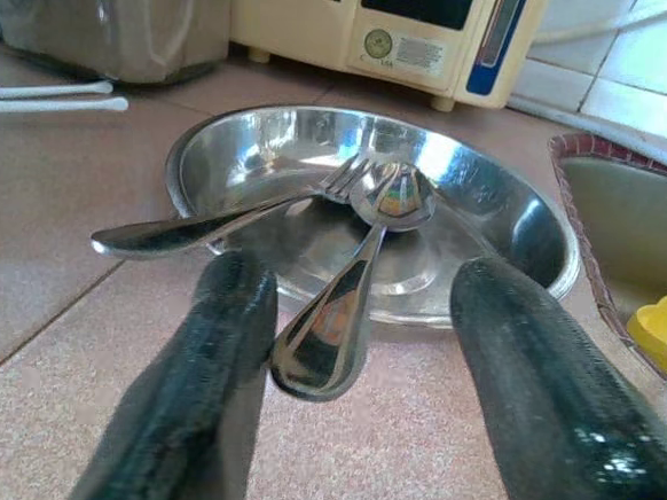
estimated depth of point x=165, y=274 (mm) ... 173
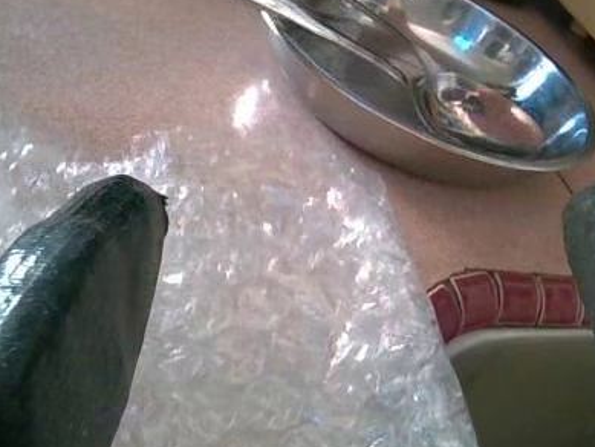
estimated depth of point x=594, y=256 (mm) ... 86
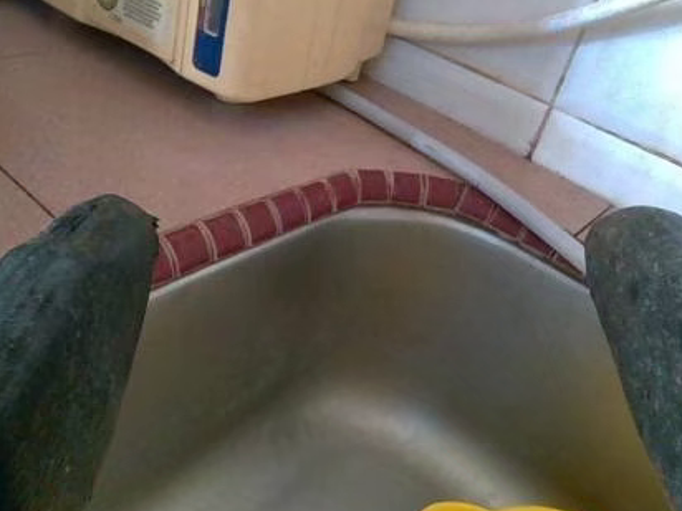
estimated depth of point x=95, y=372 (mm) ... 74
